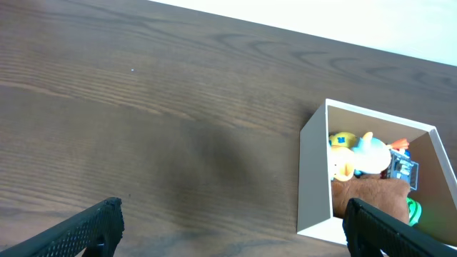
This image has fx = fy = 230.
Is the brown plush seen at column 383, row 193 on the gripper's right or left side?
Right.
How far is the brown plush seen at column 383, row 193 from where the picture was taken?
302 mm.
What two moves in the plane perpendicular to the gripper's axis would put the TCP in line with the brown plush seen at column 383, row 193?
Right: 201 mm, then down: 136 mm.
